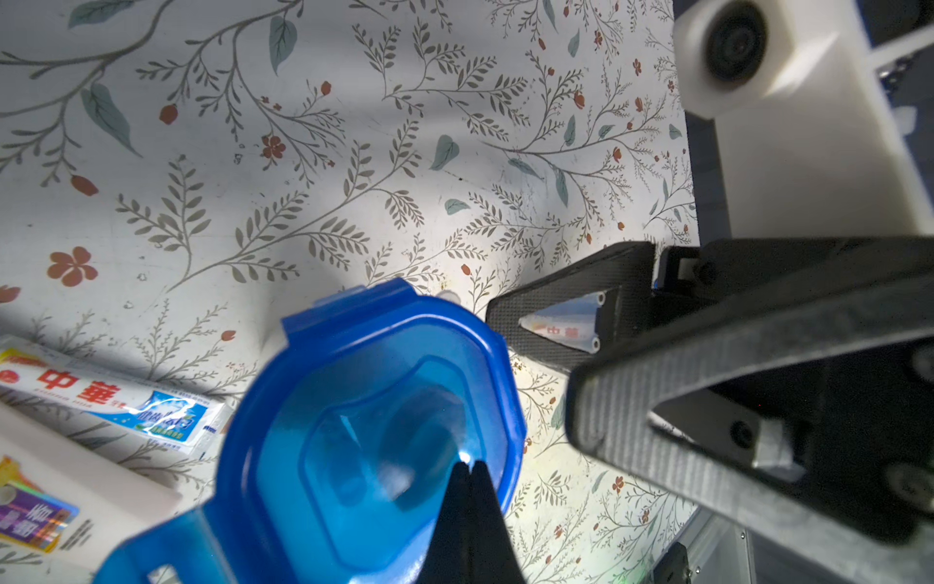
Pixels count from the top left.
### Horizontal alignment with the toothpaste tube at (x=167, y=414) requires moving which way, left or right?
left

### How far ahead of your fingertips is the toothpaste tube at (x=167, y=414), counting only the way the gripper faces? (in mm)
60

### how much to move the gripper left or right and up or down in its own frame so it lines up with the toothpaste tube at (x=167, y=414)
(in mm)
left by 152, then down by 39

